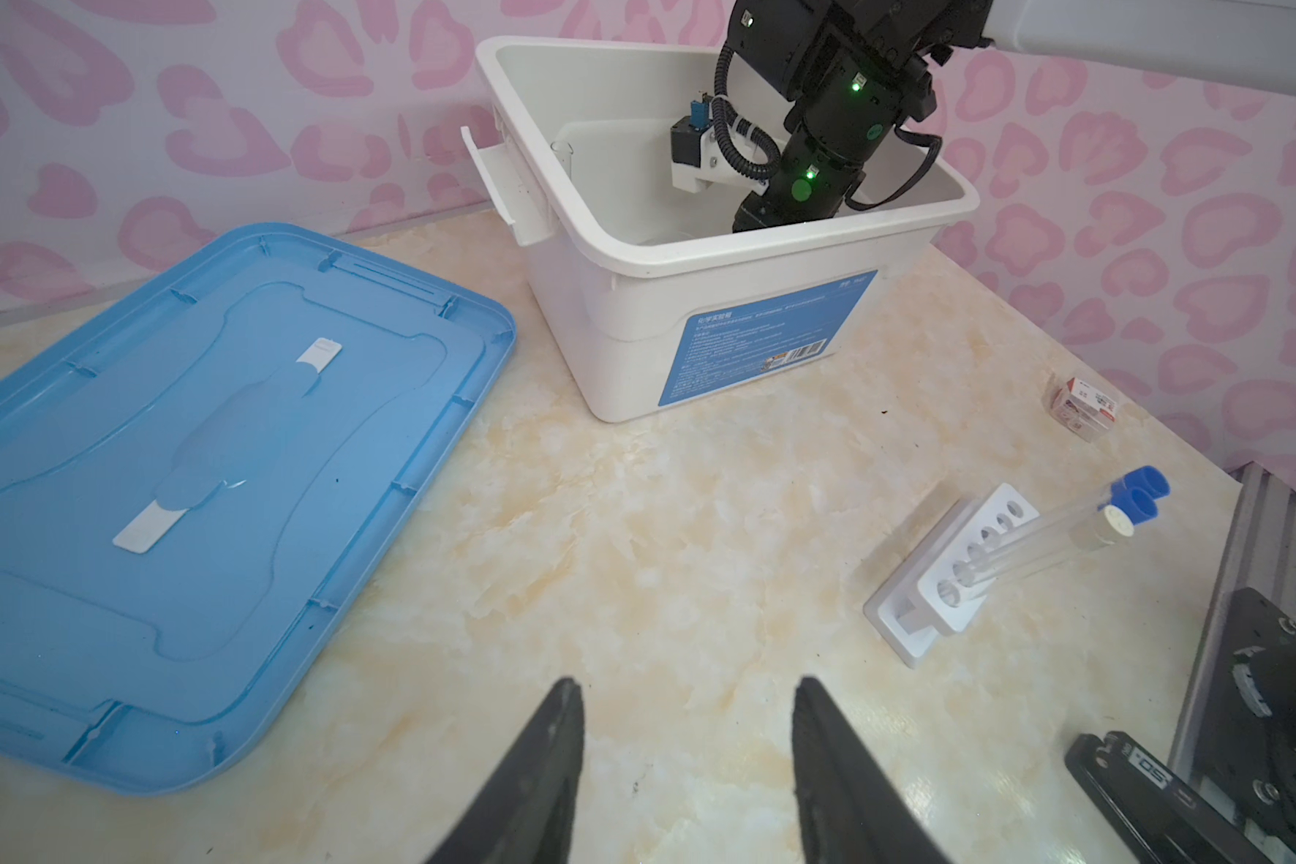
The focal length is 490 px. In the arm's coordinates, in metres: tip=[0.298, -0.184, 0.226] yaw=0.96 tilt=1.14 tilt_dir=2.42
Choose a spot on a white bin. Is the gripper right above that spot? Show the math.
White bin: at (646, 283)
Spot straight below the gripper: (589, 789)
Offset right in the image ≈ -0.003 m
Offset up in the image ≈ 0.204 m
Image right, in the arm's axes = (cos(yaw), sin(yaw)) = (cos(0.96), sin(0.96)) = (0.574, 0.819)
Image up, in the arm's axes = (-sin(yaw), cos(yaw)) = (-0.819, 0.574)
Move = offset right × image right + offset up × image up = -0.003 × (0.574, 0.819) + 0.204 × (-0.819, 0.574) = (-0.169, 0.115) m
Goal = tip + move = (0.298, -0.184) + (-0.169, 0.115) = (0.129, -0.069) m
Distance to move = √((-0.169)² + 0.115²) = 0.204 m
Lined up (within 0.02 m)? 0.204 ≥ 0.02, so no
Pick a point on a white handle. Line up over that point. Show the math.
White handle: at (519, 200)
Spot straight below the gripper: (589, 789)
Offset right in the image ≈ -0.079 m
Offset up in the image ≈ 0.255 m
Image right, in the arm's axes = (cos(yaw), sin(yaw)) = (cos(0.96), sin(0.96)) = (0.574, 0.819)
Image up, in the arm's axes = (-sin(yaw), cos(yaw)) = (-0.819, 0.574)
Move = offset right × image right + offset up × image up = -0.079 × (0.574, 0.819) + 0.255 × (-0.819, 0.574) = (-0.254, 0.082) m
Goal = tip + move = (0.298, -0.184) + (-0.254, 0.082) = (0.044, -0.102) m
Distance to move = √((-0.254)² + 0.082²) = 0.267 m
Lined up to begin with (within 0.02 m)? 0.267 ≥ 0.02, so no
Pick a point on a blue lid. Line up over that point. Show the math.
Blue lid: at (236, 426)
Spot straight below the gripper: (589, 789)
Offset right in the image ≈ -0.249 m
Offset up in the image ≈ 0.182 m
Image right, in the arm's axes = (cos(yaw), sin(yaw)) = (cos(0.96), sin(0.96)) = (0.574, 0.819)
Image up, in the arm's axes = (-sin(yaw), cos(yaw)) = (-0.819, 0.574)
Move = offset right × image right + offset up × image up = -0.249 × (0.574, 0.819) + 0.182 × (-0.819, 0.574) = (-0.292, -0.099) m
Goal = tip + move = (0.298, -0.184) + (-0.292, -0.099) = (0.006, -0.283) m
Distance to move = √((-0.292)² + (-0.099)²) = 0.308 m
Lined up to begin with (within 0.02 m)? 0.308 ≥ 0.02, so no
